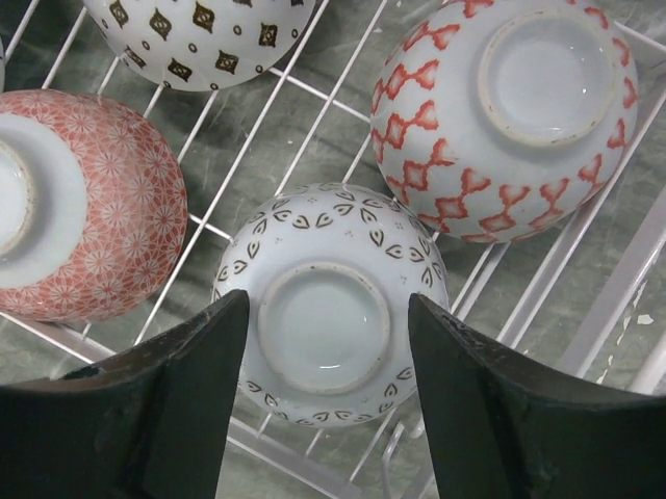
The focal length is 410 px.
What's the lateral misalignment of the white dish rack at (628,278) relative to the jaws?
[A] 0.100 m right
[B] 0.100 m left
[A]
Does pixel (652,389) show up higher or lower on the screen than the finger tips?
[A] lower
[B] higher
[A]
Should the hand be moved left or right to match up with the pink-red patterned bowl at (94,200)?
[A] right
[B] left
[B]
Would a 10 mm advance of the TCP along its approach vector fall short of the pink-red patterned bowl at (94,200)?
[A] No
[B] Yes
[B]
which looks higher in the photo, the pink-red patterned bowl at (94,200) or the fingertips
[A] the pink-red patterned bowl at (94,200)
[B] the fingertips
[A]
